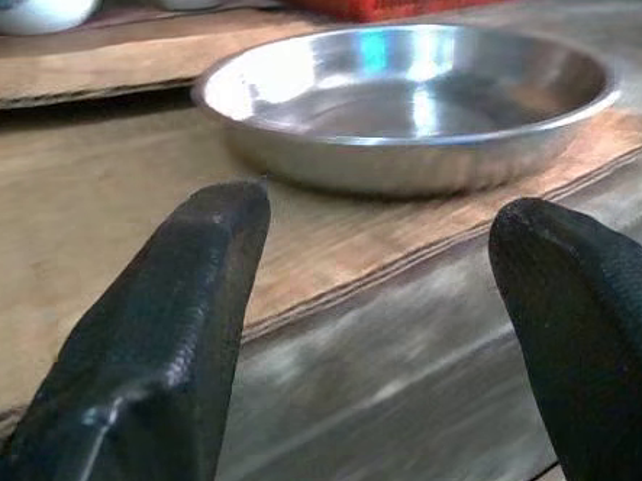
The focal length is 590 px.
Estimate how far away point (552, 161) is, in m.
0.211
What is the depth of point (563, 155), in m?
0.221
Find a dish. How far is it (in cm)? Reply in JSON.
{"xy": [410, 103], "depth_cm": 27.9}
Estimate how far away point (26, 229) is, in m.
0.189
